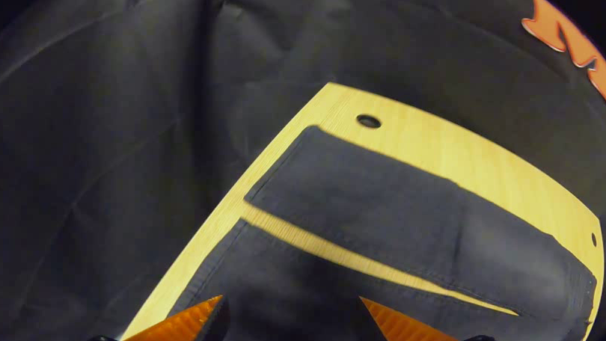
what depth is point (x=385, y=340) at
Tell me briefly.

The depth of point (x=385, y=340) is 0.080 meters.

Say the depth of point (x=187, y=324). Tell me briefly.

Along the camera's viewing axis, point (x=187, y=324) is 0.090 meters out.

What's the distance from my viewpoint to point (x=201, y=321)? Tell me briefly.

The depth at point (x=201, y=321) is 0.095 meters.

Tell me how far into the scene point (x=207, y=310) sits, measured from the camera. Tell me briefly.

The distance between the lens and point (x=207, y=310) is 0.110 meters.

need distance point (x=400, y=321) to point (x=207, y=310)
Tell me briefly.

The distance of point (x=400, y=321) from point (x=207, y=310) is about 0.113 meters.

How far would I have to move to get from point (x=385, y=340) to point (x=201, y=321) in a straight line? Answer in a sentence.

Measured in 3D, the distance from point (x=385, y=340) to point (x=201, y=321) is 0.097 meters.

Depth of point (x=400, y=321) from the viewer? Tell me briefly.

Point (x=400, y=321) sits 0.098 meters from the camera.

